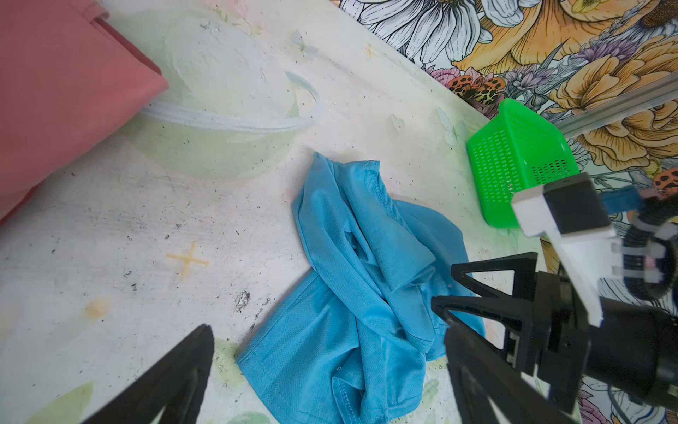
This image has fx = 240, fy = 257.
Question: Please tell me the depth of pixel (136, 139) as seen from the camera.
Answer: Approximately 21.3 centimeters

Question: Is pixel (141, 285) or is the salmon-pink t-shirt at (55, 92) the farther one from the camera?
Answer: Pixel (141, 285)

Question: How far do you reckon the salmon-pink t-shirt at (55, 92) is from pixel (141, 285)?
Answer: Approximately 13.4 centimeters

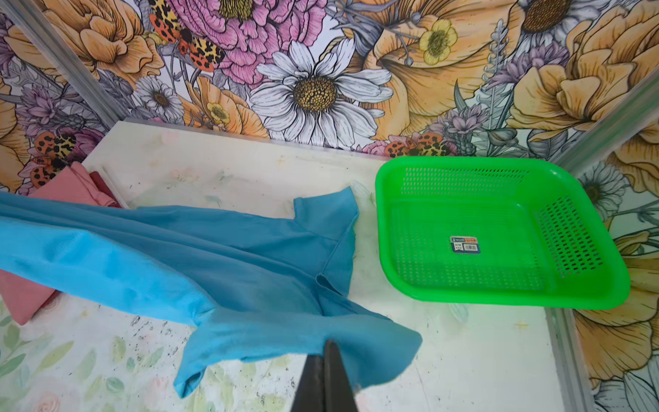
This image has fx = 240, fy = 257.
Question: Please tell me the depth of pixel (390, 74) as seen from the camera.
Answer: Approximately 49.1 centimeters

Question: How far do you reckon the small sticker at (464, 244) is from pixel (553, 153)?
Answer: Approximately 28.5 centimeters

